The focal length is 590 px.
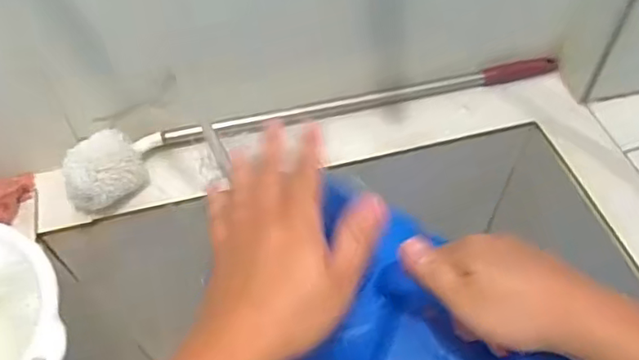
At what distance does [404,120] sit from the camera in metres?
0.694

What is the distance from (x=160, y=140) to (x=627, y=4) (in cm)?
51.6

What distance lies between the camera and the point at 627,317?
13.63 inches

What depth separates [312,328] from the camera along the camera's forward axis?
0.358 meters

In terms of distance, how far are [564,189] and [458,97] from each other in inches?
7.32

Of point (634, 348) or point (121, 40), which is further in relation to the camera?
point (121, 40)

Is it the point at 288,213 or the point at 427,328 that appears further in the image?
the point at 427,328

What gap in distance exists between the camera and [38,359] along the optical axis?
0.460 m

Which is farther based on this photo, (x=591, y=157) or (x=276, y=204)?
(x=591, y=157)

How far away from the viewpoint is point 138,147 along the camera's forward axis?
25.36 inches

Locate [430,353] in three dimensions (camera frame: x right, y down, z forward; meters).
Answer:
(0.088, 0.137, 0.465)

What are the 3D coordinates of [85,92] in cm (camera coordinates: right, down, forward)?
(-24.3, -9.0, 61.0)

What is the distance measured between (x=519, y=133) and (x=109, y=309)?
21.26 inches

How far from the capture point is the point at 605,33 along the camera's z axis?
0.636 metres

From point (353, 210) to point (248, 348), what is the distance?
10.9cm

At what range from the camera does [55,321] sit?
486 mm

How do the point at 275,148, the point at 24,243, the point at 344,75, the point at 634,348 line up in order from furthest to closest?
1. the point at 344,75
2. the point at 24,243
3. the point at 275,148
4. the point at 634,348

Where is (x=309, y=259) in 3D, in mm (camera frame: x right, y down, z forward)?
(-6, 49, 360)

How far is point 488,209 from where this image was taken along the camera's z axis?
2.689 feet

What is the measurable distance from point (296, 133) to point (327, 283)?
11.6cm

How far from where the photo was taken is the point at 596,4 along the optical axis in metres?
0.627

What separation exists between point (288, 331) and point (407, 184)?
0.545 meters

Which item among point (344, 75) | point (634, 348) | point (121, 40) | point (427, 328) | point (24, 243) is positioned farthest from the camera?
point (344, 75)
